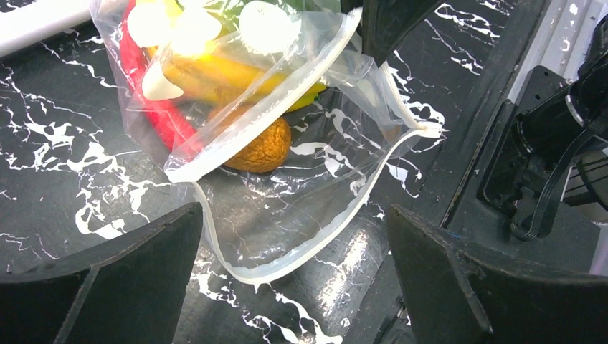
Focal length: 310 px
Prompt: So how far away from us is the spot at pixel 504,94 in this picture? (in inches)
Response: About 13.5 in

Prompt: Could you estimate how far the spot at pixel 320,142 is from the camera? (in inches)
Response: About 11.1 in

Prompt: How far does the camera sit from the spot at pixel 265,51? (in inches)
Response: About 6.5 in

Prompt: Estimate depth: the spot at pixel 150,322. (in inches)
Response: About 3.9 in

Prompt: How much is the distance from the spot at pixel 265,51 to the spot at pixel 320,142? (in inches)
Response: About 5.0 in

